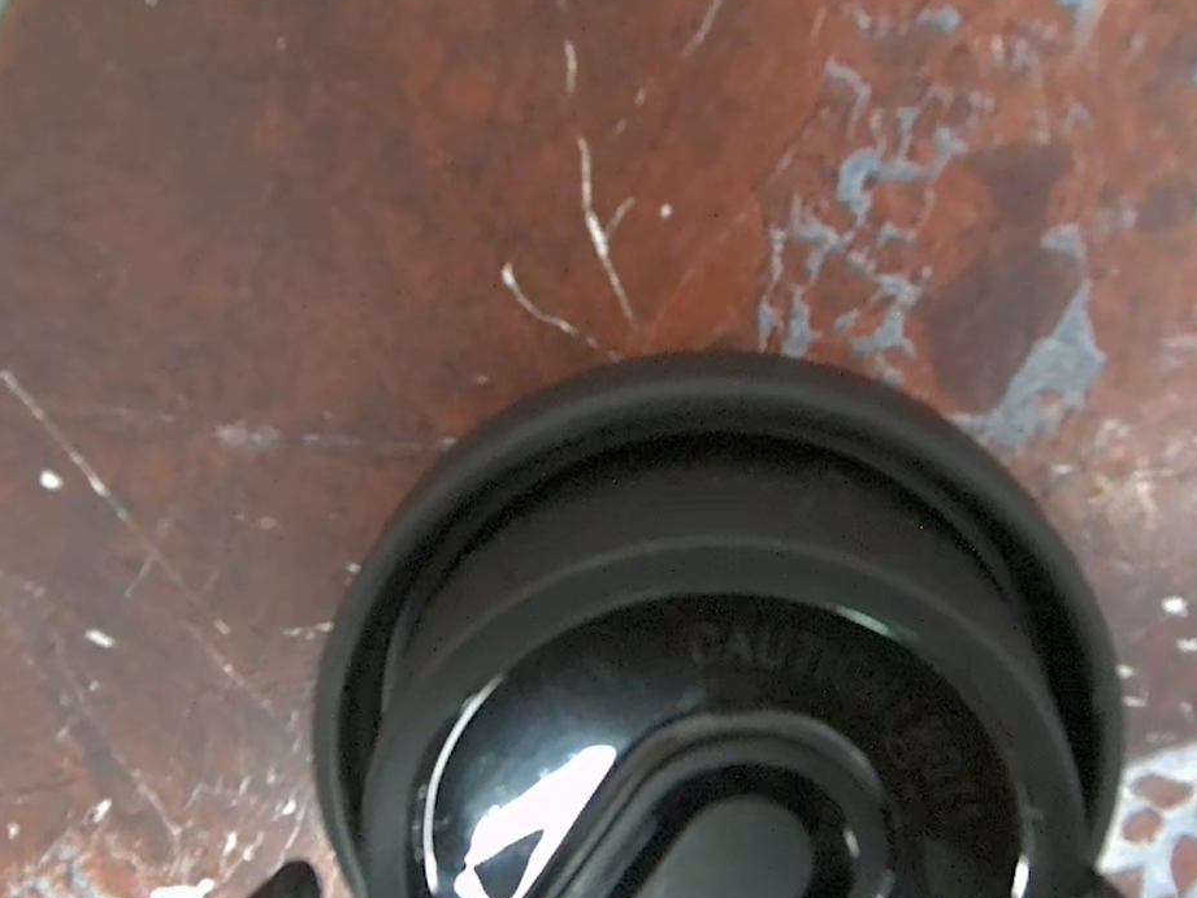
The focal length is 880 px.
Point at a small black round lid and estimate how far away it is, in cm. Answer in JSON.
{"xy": [719, 740], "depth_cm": 8.1}
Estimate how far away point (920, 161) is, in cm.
8.6
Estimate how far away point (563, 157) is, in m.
0.086
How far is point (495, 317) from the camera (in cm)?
9.1
